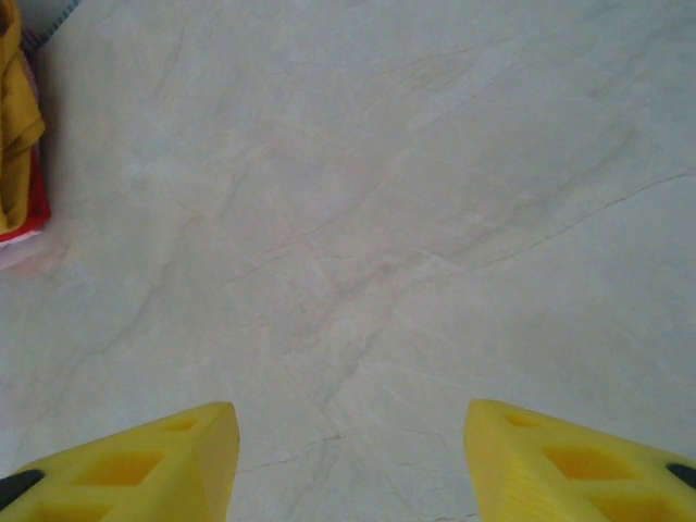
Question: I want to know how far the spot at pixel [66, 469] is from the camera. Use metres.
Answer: 0.064 m.

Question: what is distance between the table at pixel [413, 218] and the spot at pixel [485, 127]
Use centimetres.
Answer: 5.3 cm.

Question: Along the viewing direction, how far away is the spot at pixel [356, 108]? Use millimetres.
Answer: 235 mm.

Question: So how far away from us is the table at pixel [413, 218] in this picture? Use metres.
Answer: 0.214 m.

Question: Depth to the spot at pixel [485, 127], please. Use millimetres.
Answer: 195 mm.

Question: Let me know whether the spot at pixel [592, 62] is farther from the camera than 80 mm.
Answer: Yes.

